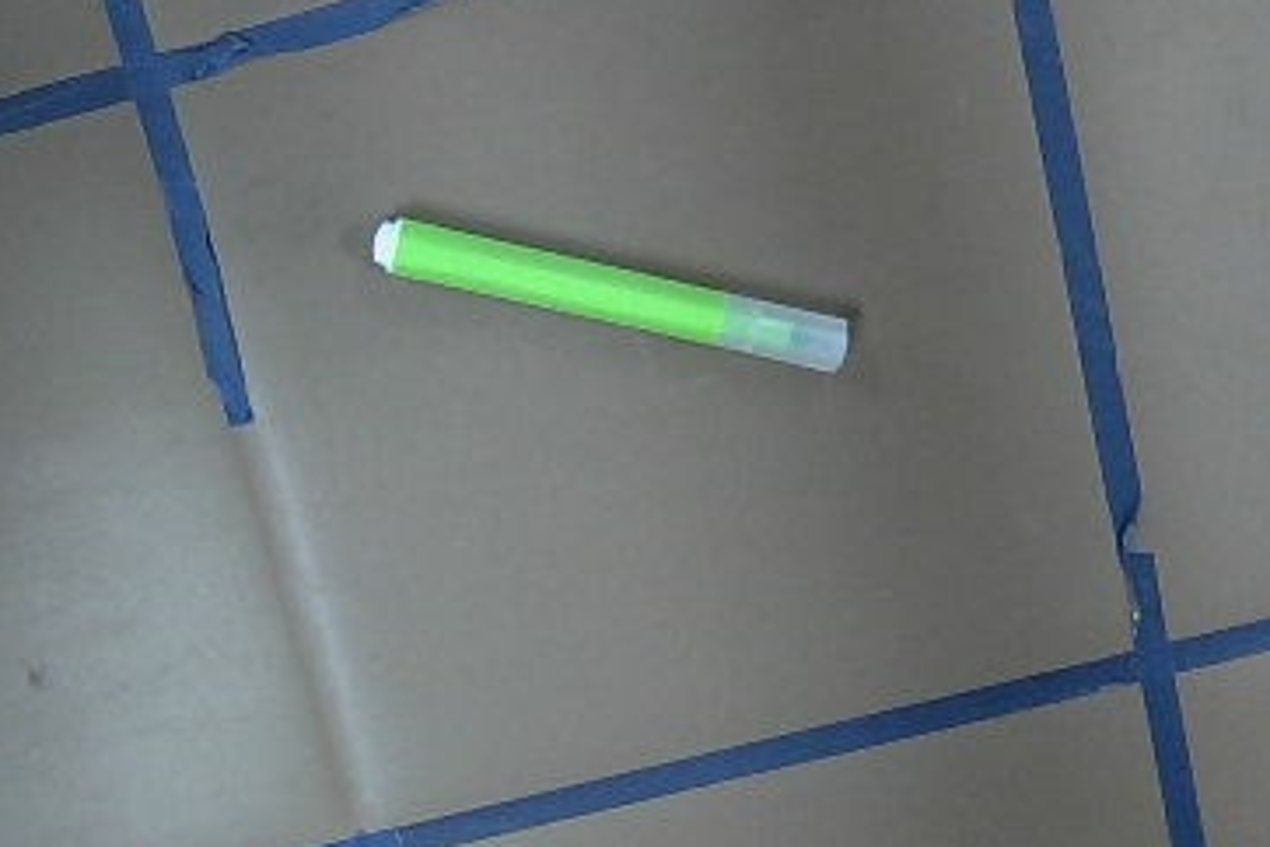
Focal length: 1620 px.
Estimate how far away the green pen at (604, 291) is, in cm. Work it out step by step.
Physical size ≈ 13.4 cm
Edge pixels: (376, 241), (851, 347)
Size in the image = √((851 − 376)² + (347 − 241)²) = 487 px
Distance from the camera = focal length × physical size / size in the image = 1620 × 13.4 / 487 = 44.6 cm
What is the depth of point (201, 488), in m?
0.47
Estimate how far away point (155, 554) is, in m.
0.47
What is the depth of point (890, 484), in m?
0.47
